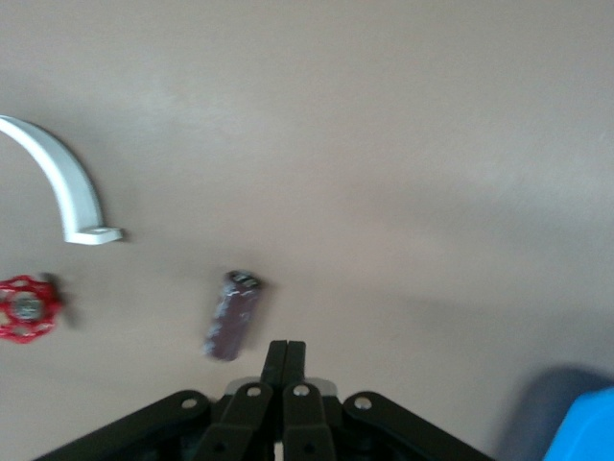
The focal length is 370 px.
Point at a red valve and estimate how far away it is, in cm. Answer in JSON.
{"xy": [31, 304], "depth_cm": 27.9}
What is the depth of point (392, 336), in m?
0.286
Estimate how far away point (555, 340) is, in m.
0.274
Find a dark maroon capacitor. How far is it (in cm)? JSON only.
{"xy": [242, 290], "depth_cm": 26.1}
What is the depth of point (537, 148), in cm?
25.1
